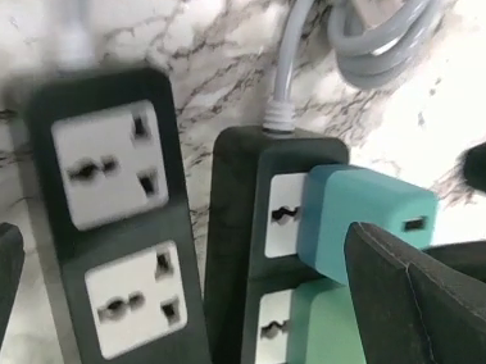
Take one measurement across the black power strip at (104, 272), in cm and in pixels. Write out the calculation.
True span ≈ 5.2 cm
Edges: (47, 281), (195, 259)
Span in pixels = √((195 − 47)² + (281 − 259)²) = 150 px
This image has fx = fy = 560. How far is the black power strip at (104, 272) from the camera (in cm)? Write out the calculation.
Distance from the camera = focal length × true span / span in pixels = 560 × 5.2 / 150 = 19.4 cm
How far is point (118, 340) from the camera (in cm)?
19.3
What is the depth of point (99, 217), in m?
0.179
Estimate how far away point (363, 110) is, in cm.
27.5
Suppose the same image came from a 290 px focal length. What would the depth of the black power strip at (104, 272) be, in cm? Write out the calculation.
Distance from the camera = focal length × true span / span in pixels = 290 × 5.2 / 150 = 10.1 cm
